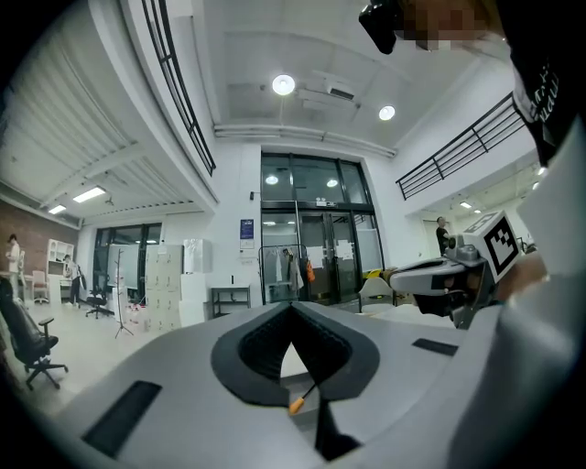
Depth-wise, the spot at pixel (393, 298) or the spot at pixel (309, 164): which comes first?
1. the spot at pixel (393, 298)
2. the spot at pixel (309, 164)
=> 1
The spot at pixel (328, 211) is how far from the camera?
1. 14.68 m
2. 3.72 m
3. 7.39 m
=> 2
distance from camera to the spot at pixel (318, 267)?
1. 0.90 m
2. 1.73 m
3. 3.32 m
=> 3
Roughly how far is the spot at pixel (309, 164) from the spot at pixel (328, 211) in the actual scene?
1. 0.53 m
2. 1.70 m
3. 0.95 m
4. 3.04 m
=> 2
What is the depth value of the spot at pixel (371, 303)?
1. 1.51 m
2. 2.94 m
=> 2
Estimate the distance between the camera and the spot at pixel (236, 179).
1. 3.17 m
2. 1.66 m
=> 1
